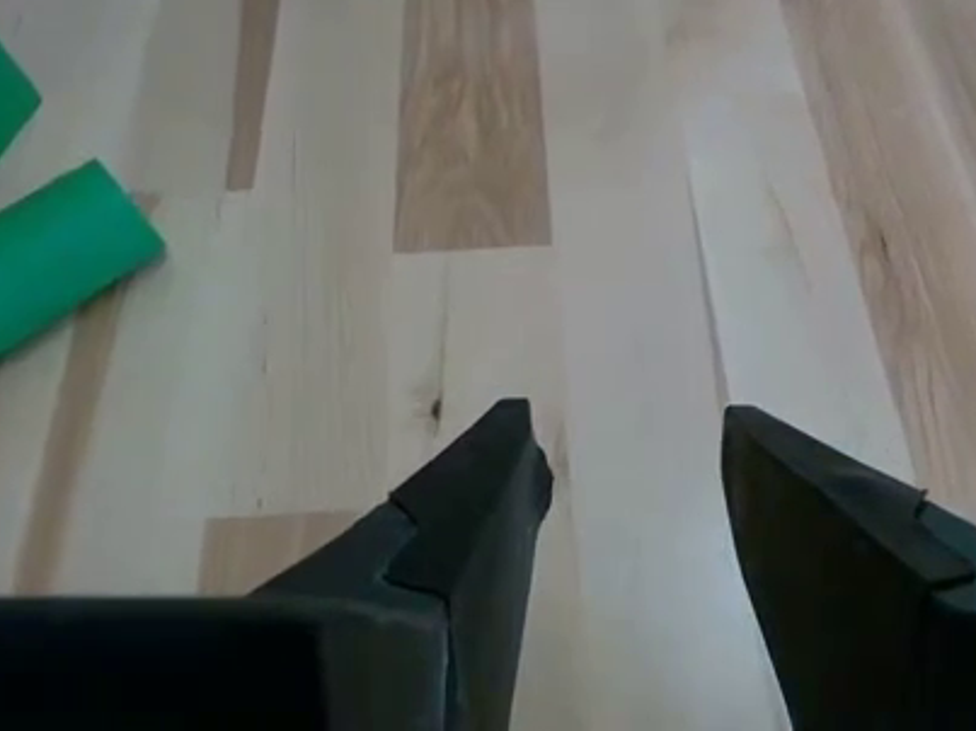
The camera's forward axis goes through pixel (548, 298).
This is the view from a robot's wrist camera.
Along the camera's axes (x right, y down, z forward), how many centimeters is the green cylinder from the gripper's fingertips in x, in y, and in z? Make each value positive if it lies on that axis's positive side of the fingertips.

-14.7, -2.8, 8.7

